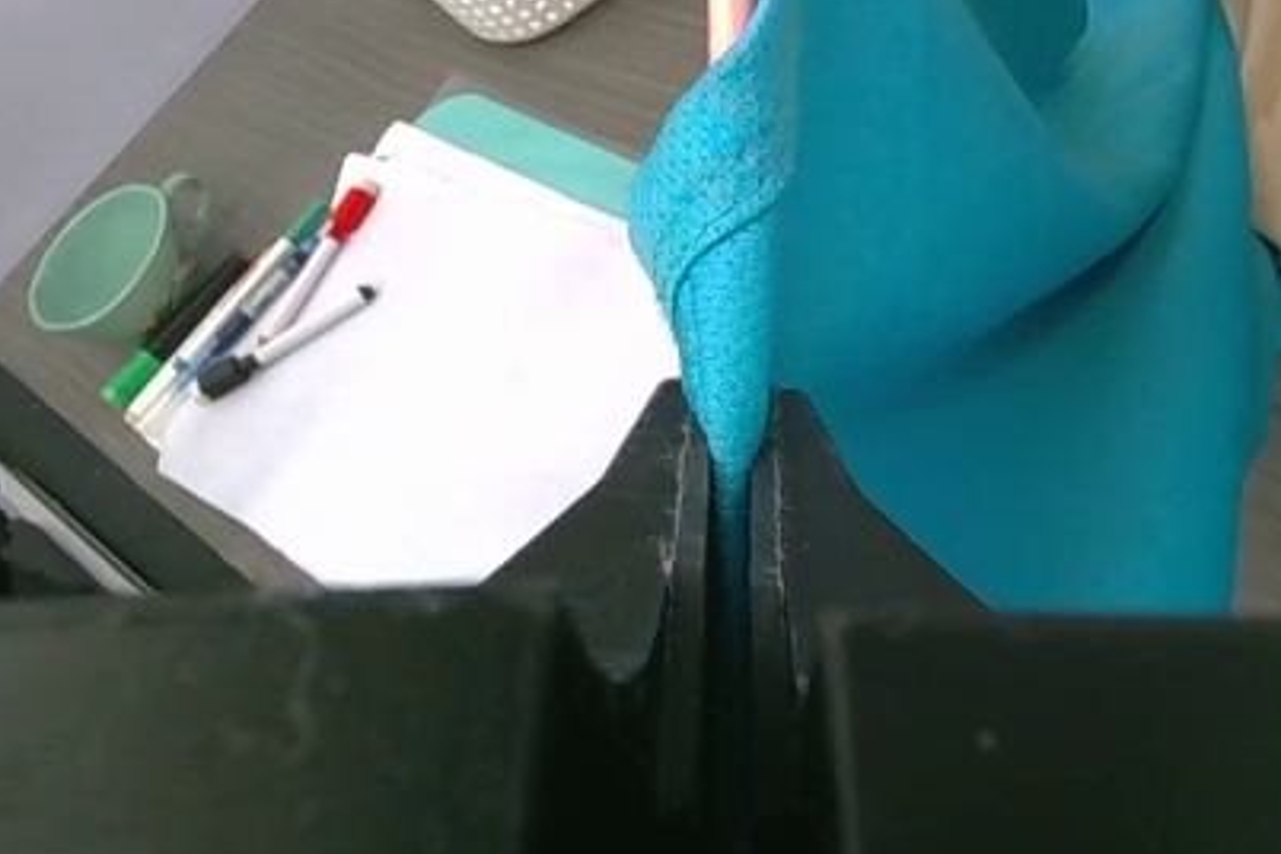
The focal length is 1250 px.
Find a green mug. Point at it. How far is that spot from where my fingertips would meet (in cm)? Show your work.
Where the fingertips would meet: at (738, 404), depth ≈ 14.9 cm
Green mug: at (106, 256), depth ≈ 71.3 cm
Forward = object depth − fingertip depth = 71.3 − 14.9 = 56.4 cm
Right of the fingertips ≈ -37.4 cm
Down from the fingertips ≈ -1.6 cm
Distance = √(forward² + right² + down²) = √(56.4² + (-37.4)² + (-1.6)²) = 67.7 cm
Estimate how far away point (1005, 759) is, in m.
0.03
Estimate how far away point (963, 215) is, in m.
0.17
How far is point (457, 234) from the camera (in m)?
0.68
